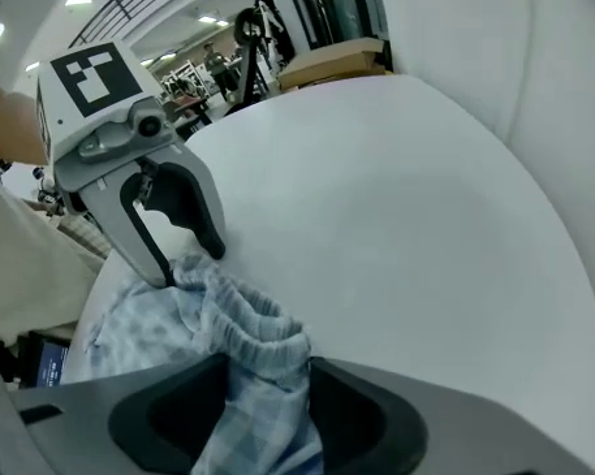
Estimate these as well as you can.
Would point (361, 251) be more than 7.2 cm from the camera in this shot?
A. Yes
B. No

A.

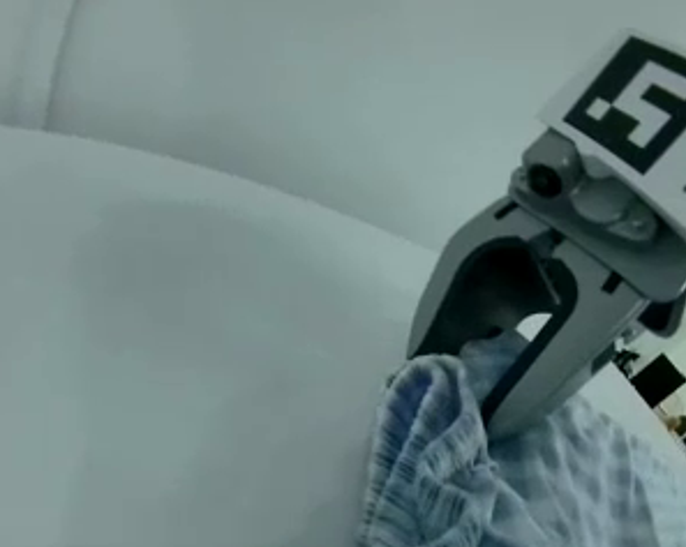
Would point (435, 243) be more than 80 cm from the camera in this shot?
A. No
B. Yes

A.

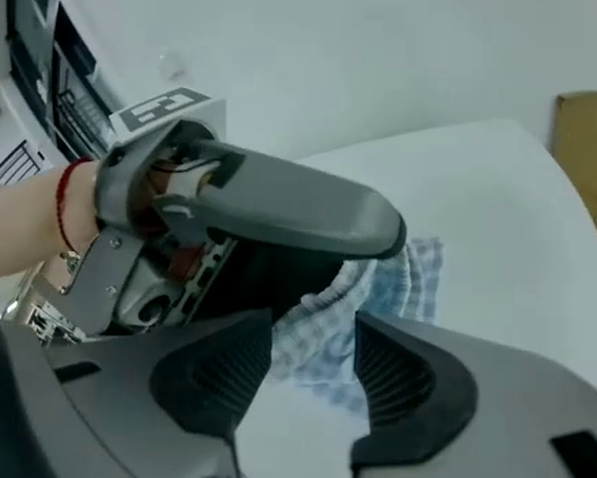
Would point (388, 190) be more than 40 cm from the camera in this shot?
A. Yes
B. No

B.

